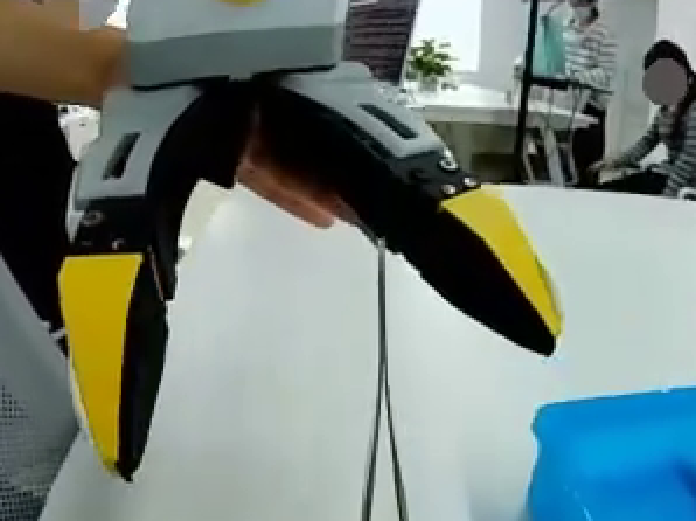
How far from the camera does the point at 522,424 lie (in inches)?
10.07

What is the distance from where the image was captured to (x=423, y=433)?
25.4cm

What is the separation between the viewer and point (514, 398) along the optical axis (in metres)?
0.277

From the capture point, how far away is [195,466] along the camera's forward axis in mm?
231

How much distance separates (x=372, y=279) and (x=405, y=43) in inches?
20.20

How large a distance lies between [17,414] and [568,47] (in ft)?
6.524

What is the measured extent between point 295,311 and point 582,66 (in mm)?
1854

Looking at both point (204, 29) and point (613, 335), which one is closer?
point (204, 29)

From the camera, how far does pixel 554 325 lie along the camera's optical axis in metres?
0.114

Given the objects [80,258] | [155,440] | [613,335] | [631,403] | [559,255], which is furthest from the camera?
[559,255]

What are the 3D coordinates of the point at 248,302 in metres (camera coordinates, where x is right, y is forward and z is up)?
(-0.081, 0.394, -0.033)

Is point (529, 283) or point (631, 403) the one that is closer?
point (529, 283)

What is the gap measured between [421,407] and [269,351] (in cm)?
11.4

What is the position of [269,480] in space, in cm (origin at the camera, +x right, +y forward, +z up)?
(-4.0, 22.4, -10.7)

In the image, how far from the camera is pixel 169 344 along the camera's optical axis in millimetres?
338

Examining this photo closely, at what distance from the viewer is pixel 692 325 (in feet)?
1.146

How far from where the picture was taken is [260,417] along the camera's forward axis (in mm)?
268
